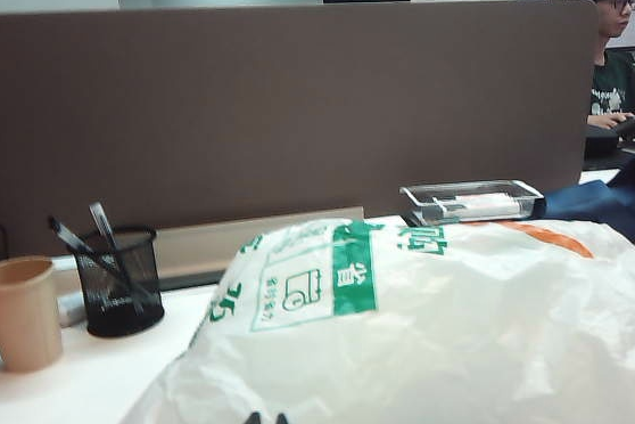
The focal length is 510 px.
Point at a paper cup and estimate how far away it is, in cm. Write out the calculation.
Position in the image: (15, 290)
Edge pixels: (5, 260), (49, 363)
Size in pixels = sqrt((49 - 5)^2 + (363 - 260)^2) = 112 px
Actual size: about 11.3 cm
Distance = focal length * actual size / size in pixels = 510 * 11.3 / 112 = 51.5 cm
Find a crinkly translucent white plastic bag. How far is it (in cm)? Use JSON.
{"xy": [455, 360], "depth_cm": 23.3}
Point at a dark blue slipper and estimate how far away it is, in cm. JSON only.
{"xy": [634, 202], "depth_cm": 72.7}
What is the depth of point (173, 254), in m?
0.74
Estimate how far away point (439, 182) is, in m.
0.85
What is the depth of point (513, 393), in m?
0.23
